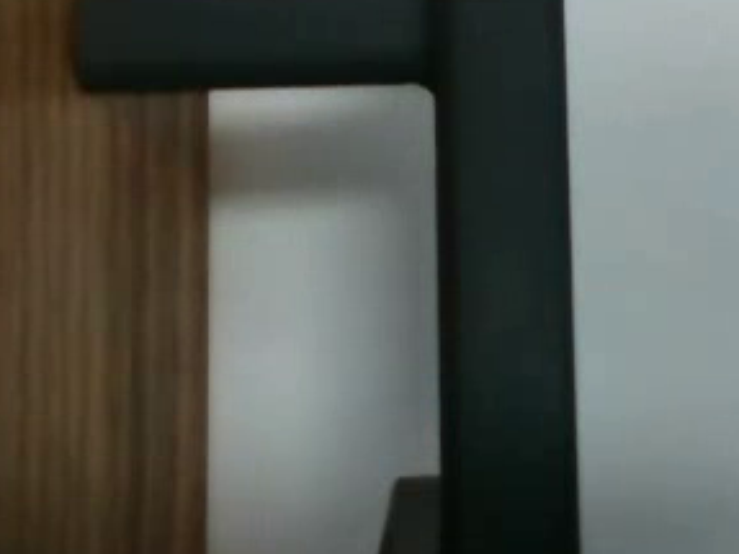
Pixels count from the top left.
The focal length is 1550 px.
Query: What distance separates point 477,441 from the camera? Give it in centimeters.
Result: I'd estimate 15.0 cm.
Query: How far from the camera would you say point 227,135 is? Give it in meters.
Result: The depth is 0.242 m.
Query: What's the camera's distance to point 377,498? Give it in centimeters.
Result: I'd say 22.8 cm.
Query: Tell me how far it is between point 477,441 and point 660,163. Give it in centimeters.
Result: Looks like 9.4 cm.
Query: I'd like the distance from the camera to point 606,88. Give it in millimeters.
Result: I'd estimate 235 mm.
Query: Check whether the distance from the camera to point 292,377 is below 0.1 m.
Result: no
